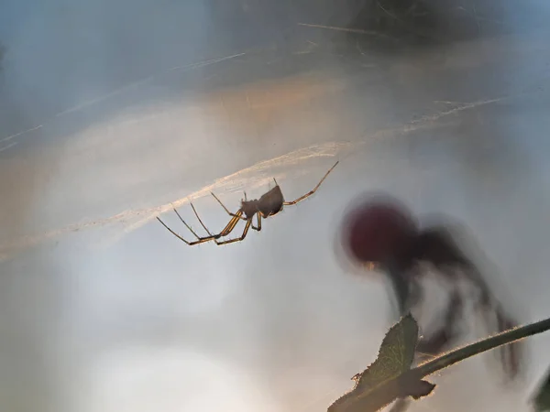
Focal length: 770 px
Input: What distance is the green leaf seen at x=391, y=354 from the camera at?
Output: About 9.7 cm.
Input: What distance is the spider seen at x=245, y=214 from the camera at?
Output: About 10.0 cm.
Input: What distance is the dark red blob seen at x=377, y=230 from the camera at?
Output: About 10.1 cm.
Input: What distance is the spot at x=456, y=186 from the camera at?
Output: About 10.1 cm.
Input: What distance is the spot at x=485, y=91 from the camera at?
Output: About 10.3 cm.
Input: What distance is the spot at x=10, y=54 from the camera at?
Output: About 10.2 cm.
